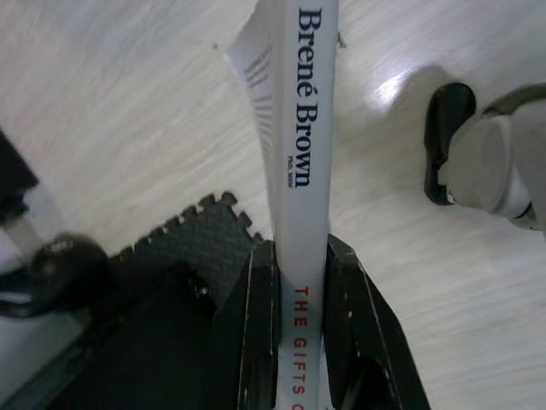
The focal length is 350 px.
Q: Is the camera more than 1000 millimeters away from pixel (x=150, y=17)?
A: no
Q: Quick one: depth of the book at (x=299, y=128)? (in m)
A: It's 0.074 meters away.
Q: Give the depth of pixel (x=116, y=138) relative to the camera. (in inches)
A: 29.0 inches or so.
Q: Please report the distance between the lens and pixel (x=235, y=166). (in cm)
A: Roughly 67.7 centimeters.
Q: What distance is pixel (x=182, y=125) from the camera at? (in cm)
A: Approximately 68.5 centimeters.
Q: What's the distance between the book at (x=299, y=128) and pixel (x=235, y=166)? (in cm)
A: Straight line: 61.1 centimeters.
